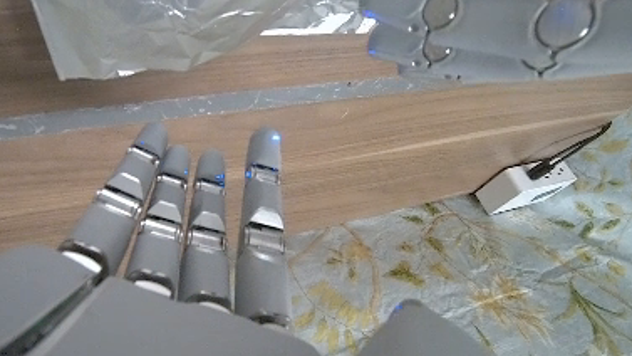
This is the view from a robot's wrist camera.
Question: How far is the surface at 589,296 from me, looking through this camera, in m?
Answer: approximately 0.615 m

Question: Compute the depth of the surface at 248,42 in camera coordinates. [m]
Answer: approximately 0.246 m

Question: What's the distance to the surface at 329,229 from the camera position, in m?
Answer: approximately 0.571 m

